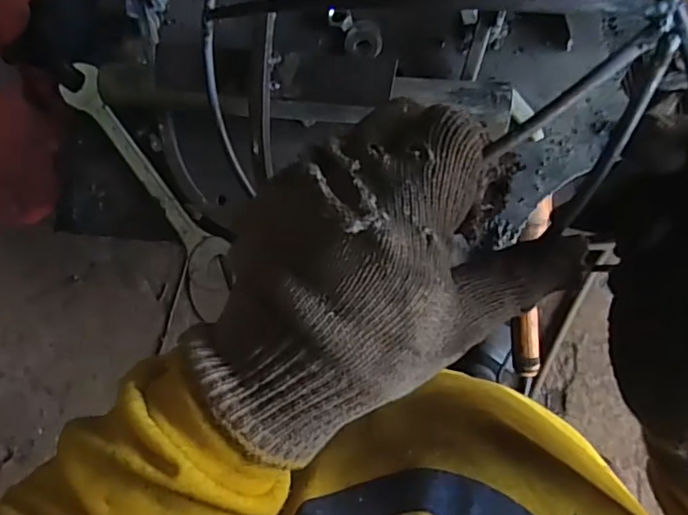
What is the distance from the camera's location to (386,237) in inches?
7.07

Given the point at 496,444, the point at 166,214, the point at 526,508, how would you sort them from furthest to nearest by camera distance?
the point at 166,214
the point at 496,444
the point at 526,508

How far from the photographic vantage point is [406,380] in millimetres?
211

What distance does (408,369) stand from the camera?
0.208 m

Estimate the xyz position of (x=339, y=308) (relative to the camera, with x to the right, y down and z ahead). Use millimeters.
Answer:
(-1, 17, 191)

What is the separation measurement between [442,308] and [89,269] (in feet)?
4.328

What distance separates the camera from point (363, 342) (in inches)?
7.66

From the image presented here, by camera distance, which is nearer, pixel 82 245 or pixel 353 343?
pixel 353 343

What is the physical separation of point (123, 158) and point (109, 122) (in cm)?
3.1

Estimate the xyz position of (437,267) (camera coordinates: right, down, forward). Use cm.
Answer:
(3.1, 0.3, 19.4)

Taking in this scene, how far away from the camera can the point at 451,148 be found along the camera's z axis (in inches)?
7.18

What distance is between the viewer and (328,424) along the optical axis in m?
0.212

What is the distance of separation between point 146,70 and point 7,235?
108.1cm

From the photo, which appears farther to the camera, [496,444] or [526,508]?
[496,444]

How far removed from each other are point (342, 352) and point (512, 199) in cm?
25.4

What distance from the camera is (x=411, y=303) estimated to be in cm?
19.1

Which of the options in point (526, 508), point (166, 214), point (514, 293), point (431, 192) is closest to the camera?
point (431, 192)

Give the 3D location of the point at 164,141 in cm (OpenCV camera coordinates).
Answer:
(-13.7, -8.8, 43.3)

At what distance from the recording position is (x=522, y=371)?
681mm

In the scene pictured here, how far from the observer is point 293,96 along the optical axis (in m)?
0.335

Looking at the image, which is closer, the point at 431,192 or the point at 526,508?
the point at 431,192

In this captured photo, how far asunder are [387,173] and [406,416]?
15.6 centimetres

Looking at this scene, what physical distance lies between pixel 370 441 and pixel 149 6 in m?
0.345
